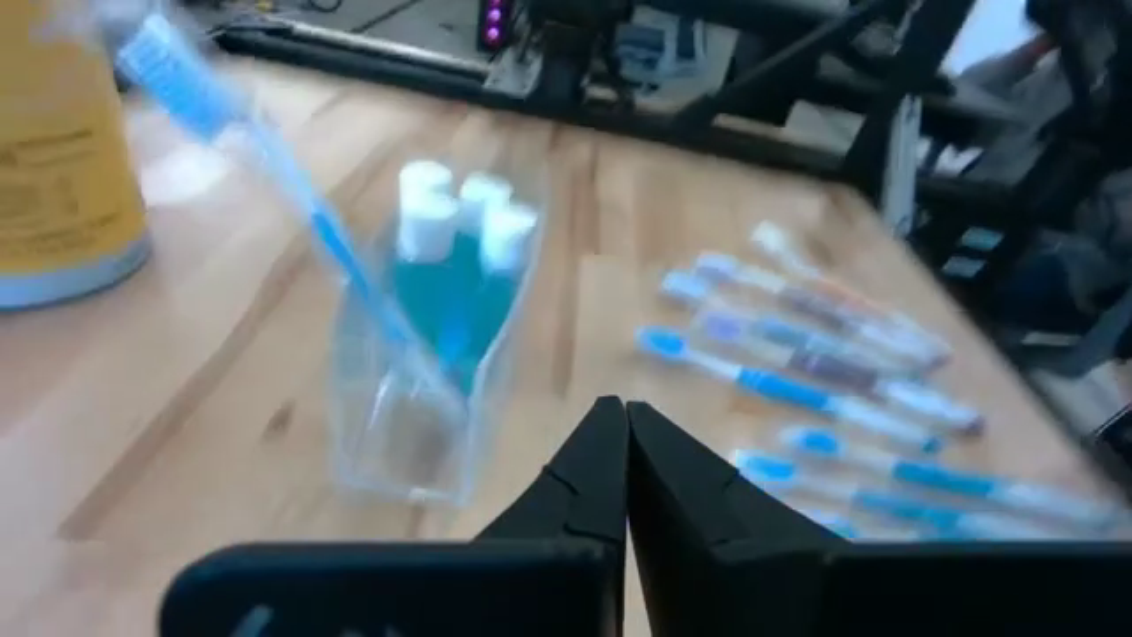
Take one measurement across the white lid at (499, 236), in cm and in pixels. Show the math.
Real size: about 2.3 cm
Endpoints: (482, 234), (528, 241)
Apparent size = sqrt((528 - 482)^2 + (241 - 234)^2) = 47 px
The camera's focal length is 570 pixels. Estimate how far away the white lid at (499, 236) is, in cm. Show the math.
Depth = focal length * real size / apparent size = 570 * 2.3 / 47 = 27.9 cm
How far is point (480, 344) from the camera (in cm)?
29.6
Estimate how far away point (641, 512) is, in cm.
8.6
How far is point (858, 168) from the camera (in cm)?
66.8
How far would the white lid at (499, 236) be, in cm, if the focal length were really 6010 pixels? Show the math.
Depth = focal length * real size / apparent size = 6010 * 2.3 / 47 = 294.1 cm
